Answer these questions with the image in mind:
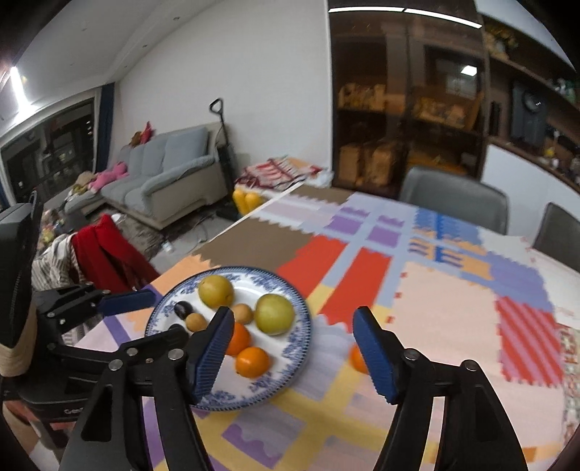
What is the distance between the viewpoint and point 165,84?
6.096ft

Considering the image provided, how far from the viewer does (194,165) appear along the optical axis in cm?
168.7

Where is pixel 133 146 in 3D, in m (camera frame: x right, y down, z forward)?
(-2.540, -1.648, 2.599)

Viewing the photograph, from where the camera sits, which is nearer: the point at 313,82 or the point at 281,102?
the point at 313,82

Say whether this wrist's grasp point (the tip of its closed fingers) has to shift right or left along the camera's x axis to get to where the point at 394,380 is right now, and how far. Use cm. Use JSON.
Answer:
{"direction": "right", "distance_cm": 3.5}

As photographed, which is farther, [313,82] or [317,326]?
[313,82]

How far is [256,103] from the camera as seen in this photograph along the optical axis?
154.1cm

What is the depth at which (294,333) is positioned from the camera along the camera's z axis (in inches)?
9.74

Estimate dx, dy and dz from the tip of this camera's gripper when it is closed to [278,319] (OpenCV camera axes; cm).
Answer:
(-1.7, 3.8, 10.0)

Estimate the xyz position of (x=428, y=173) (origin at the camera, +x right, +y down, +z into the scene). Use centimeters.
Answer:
(39.1, -22.1, 53.6)

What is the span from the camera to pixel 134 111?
2437 millimetres

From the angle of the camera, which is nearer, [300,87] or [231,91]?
[300,87]

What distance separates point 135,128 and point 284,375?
4.182m

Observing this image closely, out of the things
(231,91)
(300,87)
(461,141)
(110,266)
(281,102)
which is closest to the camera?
(110,266)

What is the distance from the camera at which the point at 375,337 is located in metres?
0.085

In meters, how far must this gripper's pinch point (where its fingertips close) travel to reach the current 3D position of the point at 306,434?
0.142

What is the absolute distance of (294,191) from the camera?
2.061 ft

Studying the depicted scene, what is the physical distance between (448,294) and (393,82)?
3.726ft

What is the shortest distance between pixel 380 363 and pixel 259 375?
163mm

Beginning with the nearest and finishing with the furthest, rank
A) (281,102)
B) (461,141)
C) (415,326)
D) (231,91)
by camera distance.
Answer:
(415,326) < (461,141) < (281,102) < (231,91)

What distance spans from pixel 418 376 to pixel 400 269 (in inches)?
12.31

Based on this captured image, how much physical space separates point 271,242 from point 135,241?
210.7 cm

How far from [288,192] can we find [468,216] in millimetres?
537

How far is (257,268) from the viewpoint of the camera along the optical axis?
0.337m

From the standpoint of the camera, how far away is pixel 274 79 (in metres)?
1.349

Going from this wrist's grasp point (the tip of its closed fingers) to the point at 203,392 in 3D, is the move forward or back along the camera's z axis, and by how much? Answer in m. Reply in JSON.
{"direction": "back", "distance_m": 0.062}

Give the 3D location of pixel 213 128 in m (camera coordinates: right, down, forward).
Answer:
(-0.760, -1.154, 1.806)
